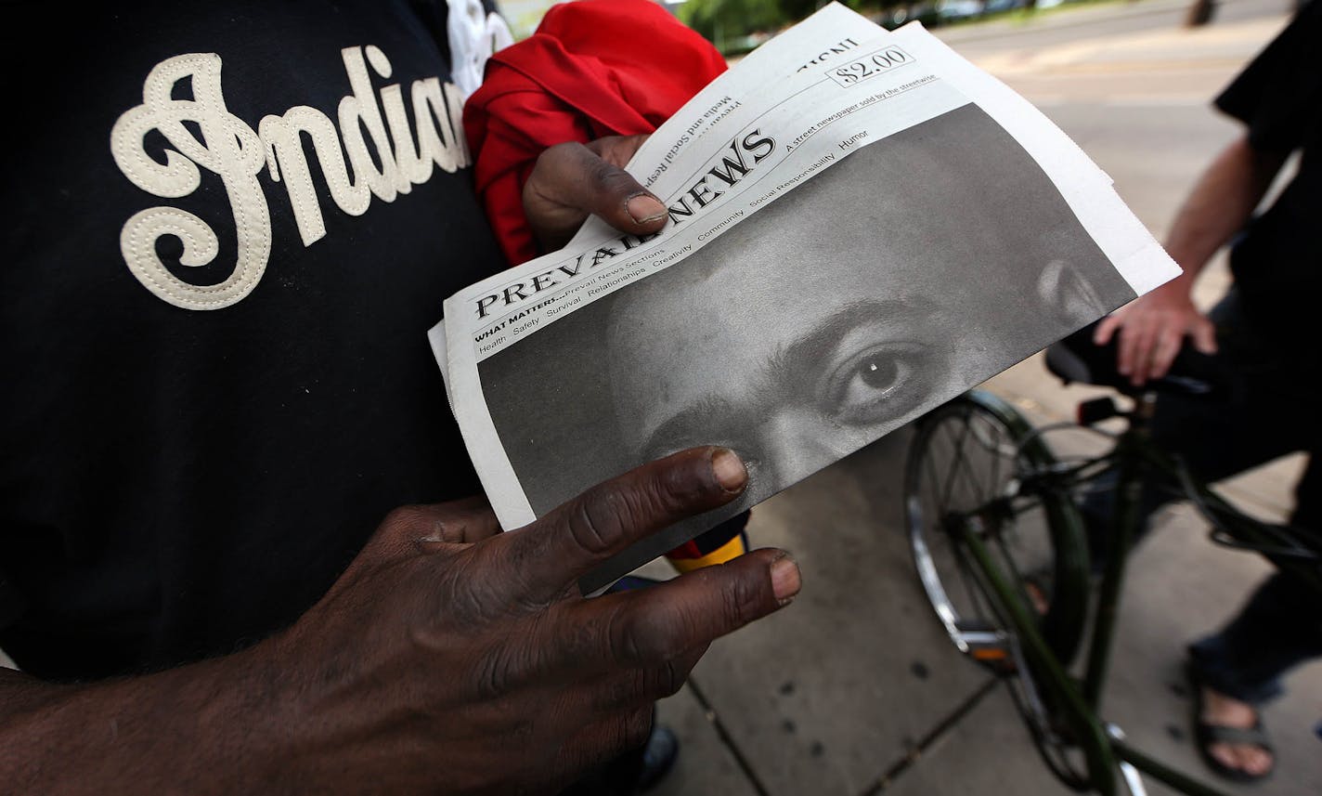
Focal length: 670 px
| gripper opening for the sandal at 1225,737 | 10.1 centimeters |
| longest side of the bicycle rear wheel at 1019,541 | 68.3 centimeters |
| farther from camera (the sandal at 1225,737 vs the white script lettering on shirt) | the sandal |
| the sandal at 1225,737–the white script lettering on shirt at 279,159 distance | 132.3 centimeters |
